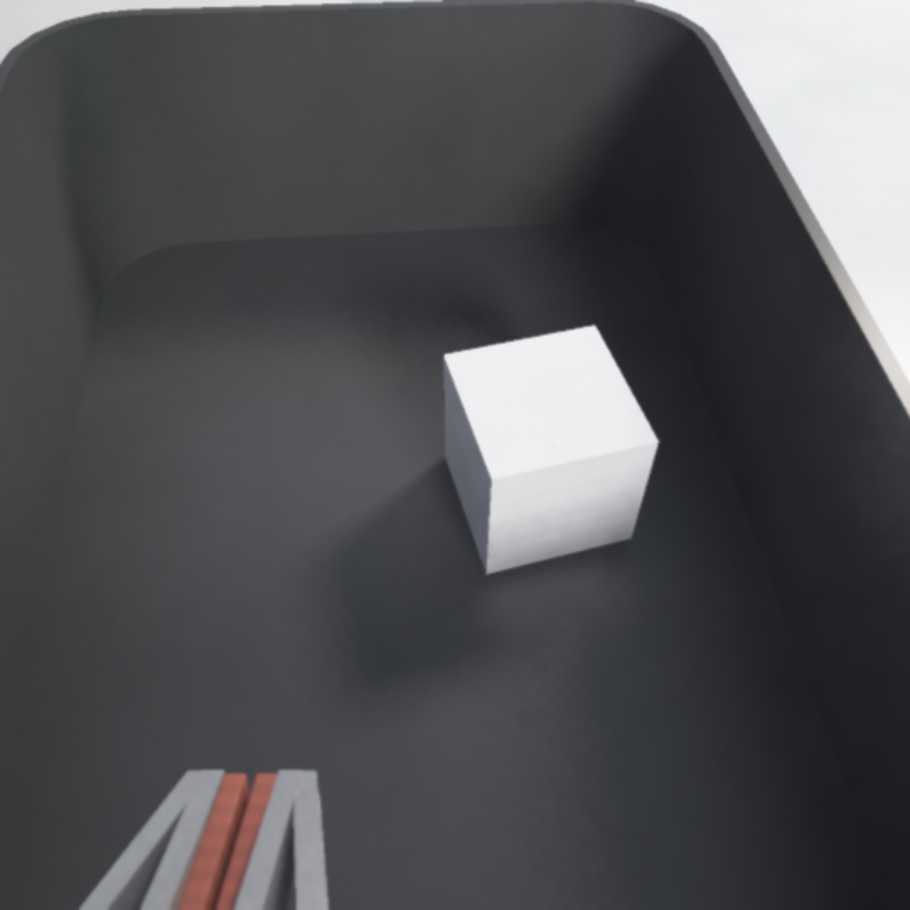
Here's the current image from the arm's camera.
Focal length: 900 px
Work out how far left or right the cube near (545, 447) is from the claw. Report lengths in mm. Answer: It comes to 34 mm to the right.
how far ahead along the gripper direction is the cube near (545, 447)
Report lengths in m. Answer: Something like 0.09 m.
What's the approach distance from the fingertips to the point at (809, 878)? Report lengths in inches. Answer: About 2 in, forward only.
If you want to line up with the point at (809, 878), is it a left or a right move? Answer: The point at (809, 878)? right.
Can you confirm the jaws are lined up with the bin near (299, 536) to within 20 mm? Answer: No
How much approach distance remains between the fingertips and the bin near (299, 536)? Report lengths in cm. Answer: 11 cm in the pointing direction.
